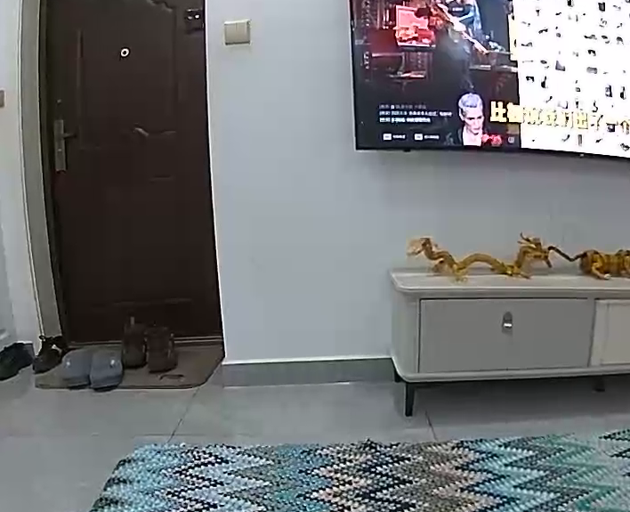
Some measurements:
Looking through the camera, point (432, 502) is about 41.3 cm away.
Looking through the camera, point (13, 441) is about 152.3 cm away.
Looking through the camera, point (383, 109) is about 168.1 cm away.
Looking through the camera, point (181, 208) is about 237.5 cm away.
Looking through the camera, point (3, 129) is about 214.7 cm away.
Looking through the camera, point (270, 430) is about 156.5 cm away.
